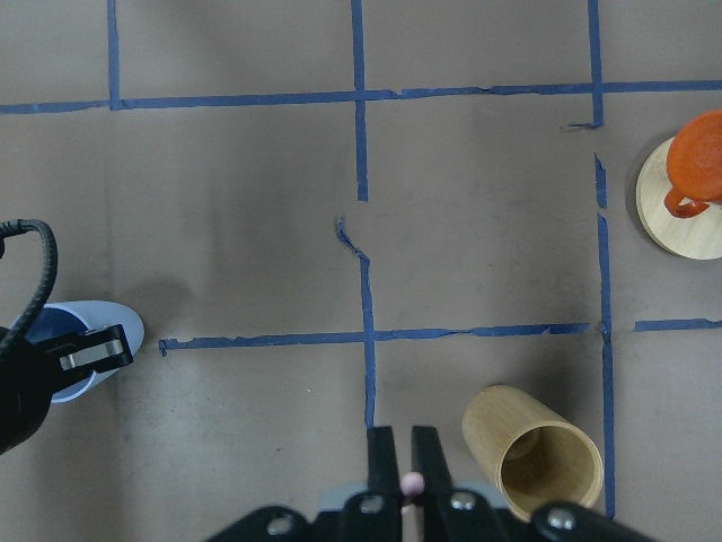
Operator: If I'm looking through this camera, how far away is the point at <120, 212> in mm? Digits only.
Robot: 514
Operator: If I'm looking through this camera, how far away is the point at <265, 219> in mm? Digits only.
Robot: 516
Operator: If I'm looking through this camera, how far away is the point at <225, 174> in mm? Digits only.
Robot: 515
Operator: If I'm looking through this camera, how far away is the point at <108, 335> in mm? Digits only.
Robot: 340
